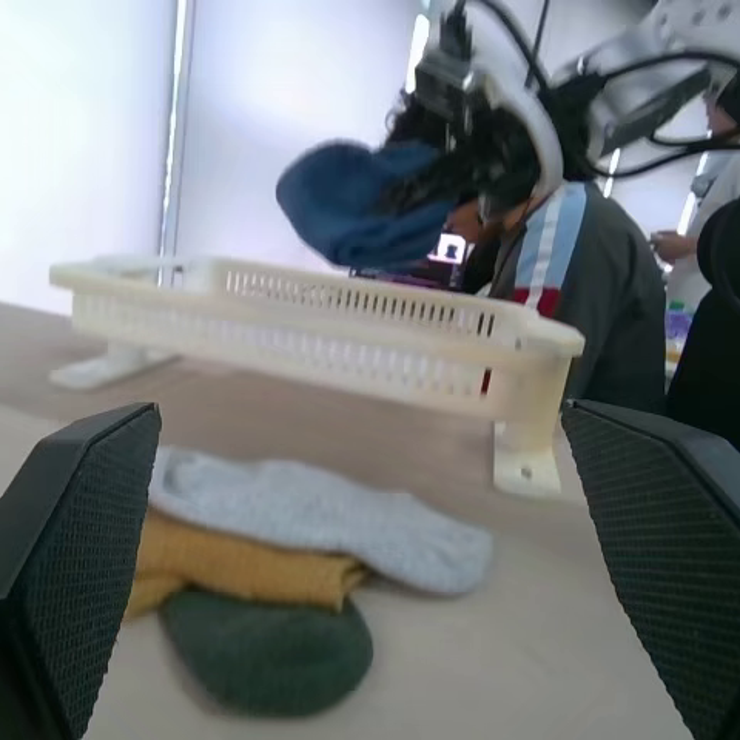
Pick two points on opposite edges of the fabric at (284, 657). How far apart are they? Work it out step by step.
Actual size: about 7.2 cm
Edges: (176, 650), (370, 663)
Size in pixels = sqrt((370 - 176)^2 + (663 - 650)^2) = 194 px
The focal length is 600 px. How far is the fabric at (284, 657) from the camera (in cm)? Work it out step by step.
Distance from the camera = focal length * actual size / size in pixels = 600 * 7.2 / 194 = 22.3 cm
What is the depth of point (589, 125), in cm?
34.0
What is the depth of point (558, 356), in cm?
38.2
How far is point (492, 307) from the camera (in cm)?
60.0
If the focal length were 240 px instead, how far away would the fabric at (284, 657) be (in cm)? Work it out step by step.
Distance from the camera = focal length * actual size / size in pixels = 240 * 7.2 / 194 = 8.9 cm
